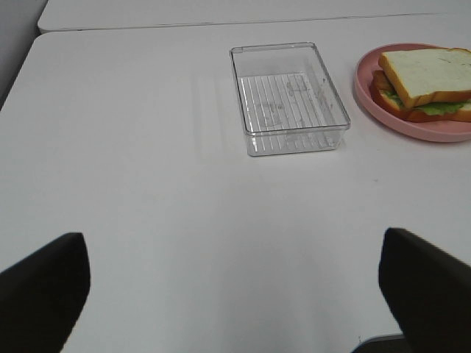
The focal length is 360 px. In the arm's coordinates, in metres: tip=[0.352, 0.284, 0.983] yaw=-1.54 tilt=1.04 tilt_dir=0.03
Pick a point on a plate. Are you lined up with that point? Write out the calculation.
Plate: pixel (437, 132)
Spot straight below the gripper: below the picture
Gap right in the picture: about 0.271 m
Gap up in the picture: about 0.278 m
Picture right, in the arm's axes = (cos(yaw), sin(yaw)) = (cos(-1.54), sin(-1.54)) = (0.031, -1.000)
Picture up, in the arm's axes = (-sin(yaw), cos(yaw)) = (1.000, 0.031)
Move = gap right * picture right + gap up * picture up = 0.271 * (0.031, -1.000) + 0.278 * (1.000, 0.031) = (0.286, -0.262) m
Goal = tip + move = (0.352, 0.284) + (0.286, -0.262) = (0.638, 0.022) m
Length of the move = sqrt(0.286^2 + (-0.262)^2) = 0.388 m
Lined up (within 0.02 m)? 0.388 >= 0.02, so no
